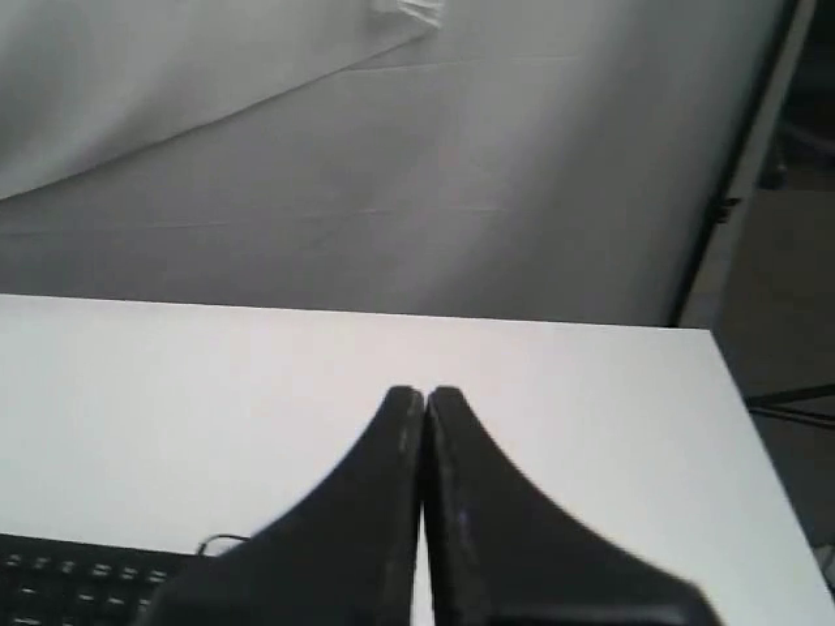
How far does the TCP still need to travel forward to reach the level of the keyboard near (x=56, y=583), in centimetres? Return JSON.
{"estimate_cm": 22.0}
Left or right of the claw is the keyboard near (x=56, y=583)? Return JSON.
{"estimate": "left"}
State the up/down offset of the keyboard near (x=56, y=583) from the gripper's pointing line in the gripper frame. I need it in centimetres. Return JSON. Count up as positive.
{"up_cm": -24.5}
